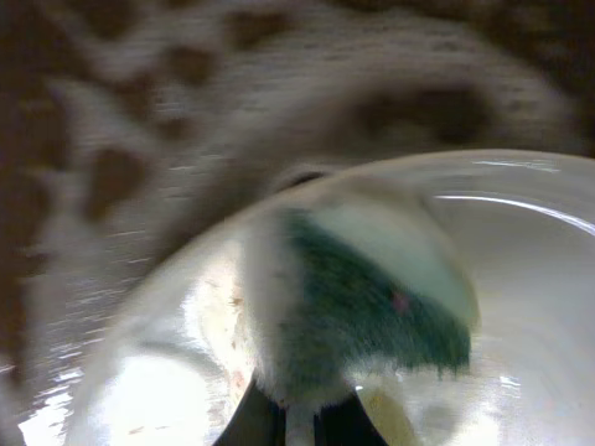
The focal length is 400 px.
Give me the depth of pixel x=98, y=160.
I'd estimate 8.9 centimeters.

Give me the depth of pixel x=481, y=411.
I'd estimate 10.9 centimeters.

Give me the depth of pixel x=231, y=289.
I'd estimate 9.1 centimeters.

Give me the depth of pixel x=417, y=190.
I'd estimate 9.1 centimeters.

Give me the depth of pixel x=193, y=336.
I'd estimate 9.9 centimeters.

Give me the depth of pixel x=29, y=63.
I'd estimate 8.3 centimeters.

